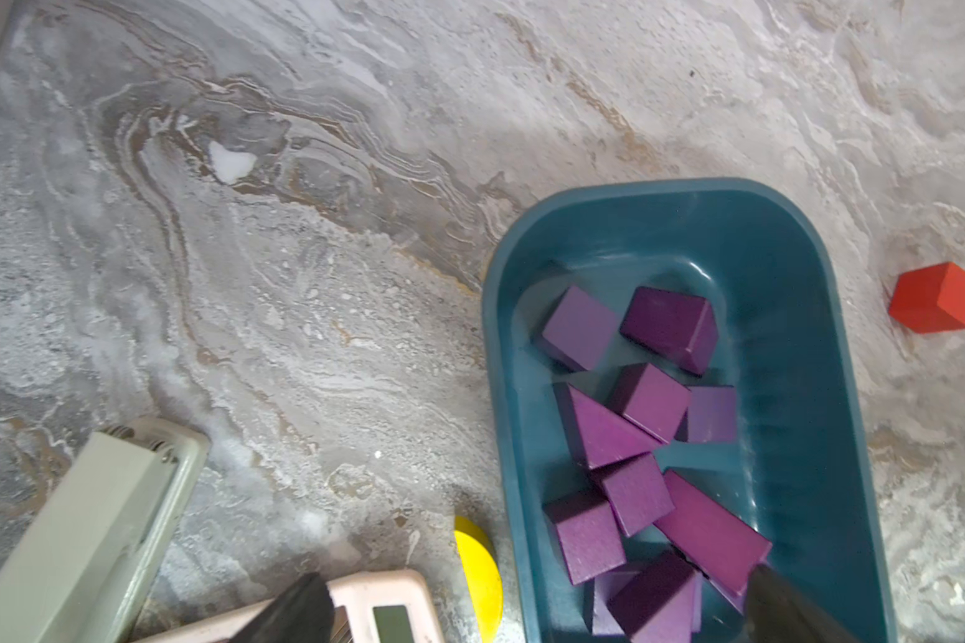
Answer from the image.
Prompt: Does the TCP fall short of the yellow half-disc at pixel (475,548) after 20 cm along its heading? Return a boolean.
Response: false

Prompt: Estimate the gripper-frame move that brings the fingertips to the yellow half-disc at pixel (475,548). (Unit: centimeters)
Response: left 2.9; down 7.5; forward 7.1

